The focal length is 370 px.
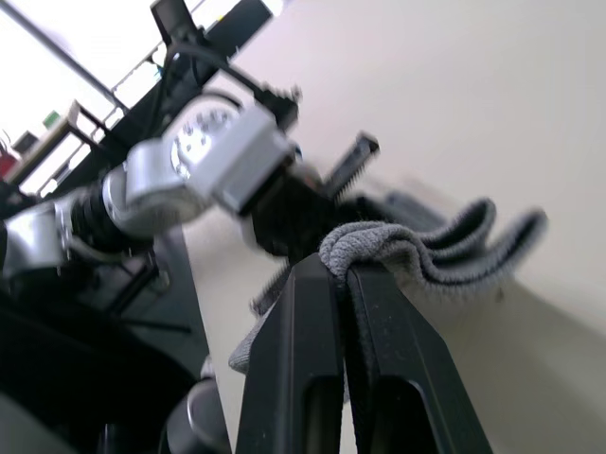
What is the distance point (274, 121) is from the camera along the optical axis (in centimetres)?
18.1

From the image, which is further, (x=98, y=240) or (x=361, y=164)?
(x=98, y=240)

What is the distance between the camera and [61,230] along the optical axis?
31.6 centimetres

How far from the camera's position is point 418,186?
226 millimetres

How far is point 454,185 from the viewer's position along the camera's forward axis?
211 mm

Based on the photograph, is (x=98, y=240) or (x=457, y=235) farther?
(x=98, y=240)

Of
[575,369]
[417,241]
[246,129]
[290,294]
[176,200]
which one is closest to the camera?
[290,294]

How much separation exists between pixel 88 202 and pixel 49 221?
4.3cm

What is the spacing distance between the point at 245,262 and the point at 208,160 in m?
0.130

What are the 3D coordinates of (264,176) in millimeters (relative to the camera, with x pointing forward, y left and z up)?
(180, 18, 25)

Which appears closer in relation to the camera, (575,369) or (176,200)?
(575,369)

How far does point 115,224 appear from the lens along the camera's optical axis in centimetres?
29.4

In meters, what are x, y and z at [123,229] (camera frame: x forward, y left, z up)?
(0.296, 0.142, -0.001)

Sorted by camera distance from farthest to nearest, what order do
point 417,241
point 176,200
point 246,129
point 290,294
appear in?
1. point 176,200
2. point 246,129
3. point 417,241
4. point 290,294

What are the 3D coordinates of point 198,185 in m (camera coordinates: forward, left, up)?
(0.182, 0.050, 0.021)

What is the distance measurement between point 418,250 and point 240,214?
0.102m

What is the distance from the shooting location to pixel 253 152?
177mm

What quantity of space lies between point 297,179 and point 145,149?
132 millimetres

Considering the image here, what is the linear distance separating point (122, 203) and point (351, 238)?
239mm

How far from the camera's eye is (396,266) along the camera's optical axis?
100 millimetres

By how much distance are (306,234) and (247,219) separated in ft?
0.101

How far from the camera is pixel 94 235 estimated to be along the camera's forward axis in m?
0.310

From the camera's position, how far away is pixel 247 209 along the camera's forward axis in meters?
0.184
